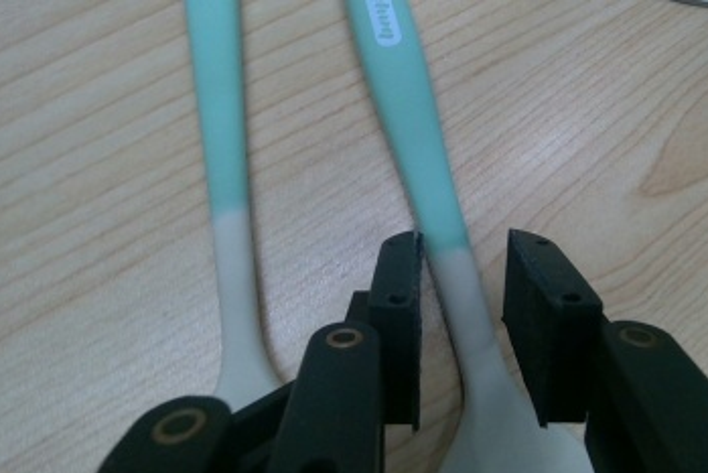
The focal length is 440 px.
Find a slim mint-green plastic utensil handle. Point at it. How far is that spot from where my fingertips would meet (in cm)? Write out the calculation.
Where the fingertips would meet: pixel (455, 273), depth: about 11.4 cm
Slim mint-green plastic utensil handle: pixel (390, 25), depth: about 12.1 cm
Forward = object depth - fingertip depth = 12.1 - 11.4 = 0.7 cm
Right of the fingertips: about -1.7 cm
Down from the fingertips: about -6.8 cm
Total distance = sqrt(forward^2 + right^2 + down^2) = sqrt(0.7^2 + (-1.7)^2 + (-6.8)^2) = 7.0 cm
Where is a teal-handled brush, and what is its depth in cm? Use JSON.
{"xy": [506, 453], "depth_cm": 8.7}
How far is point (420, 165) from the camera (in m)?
0.115
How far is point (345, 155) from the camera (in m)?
0.120
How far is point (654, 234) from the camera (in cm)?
12.0
